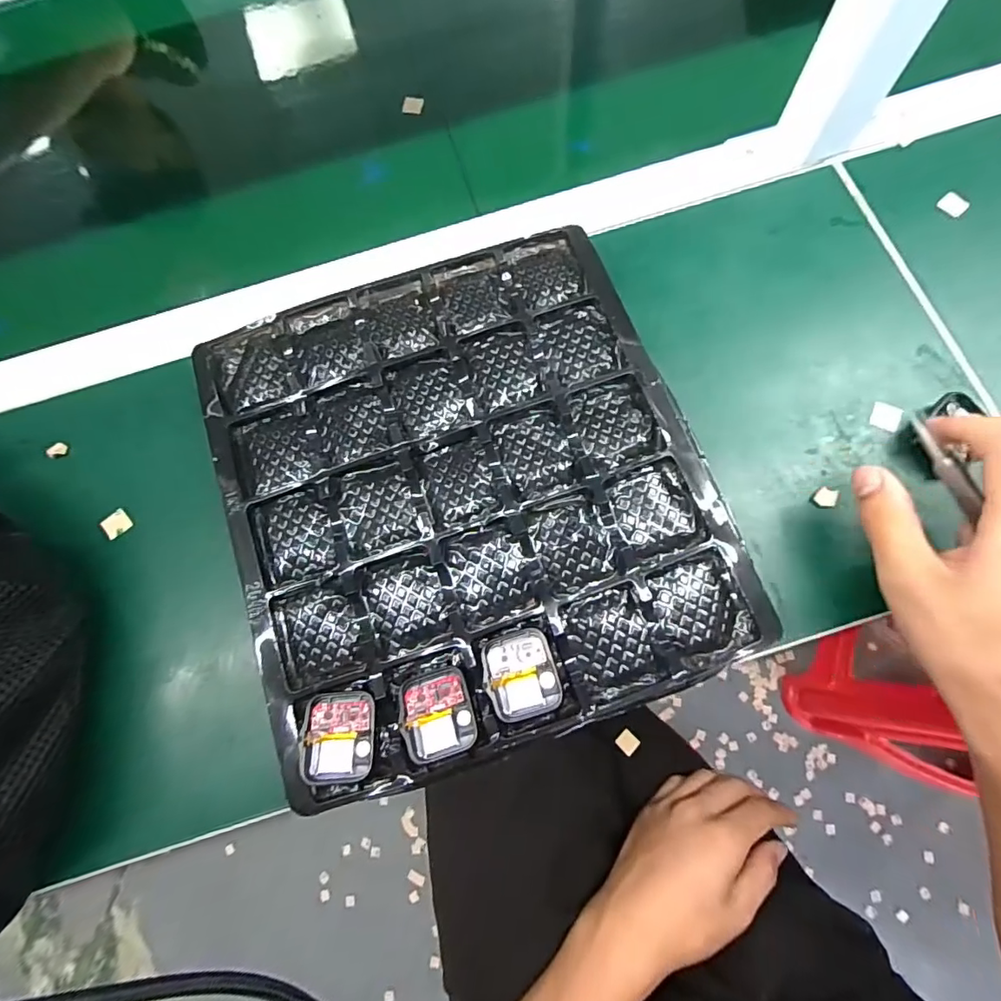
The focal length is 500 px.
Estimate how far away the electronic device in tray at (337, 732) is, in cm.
25.8
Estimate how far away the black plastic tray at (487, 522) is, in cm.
29.2
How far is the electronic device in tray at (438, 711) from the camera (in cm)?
26.1
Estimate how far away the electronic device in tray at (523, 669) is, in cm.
26.1
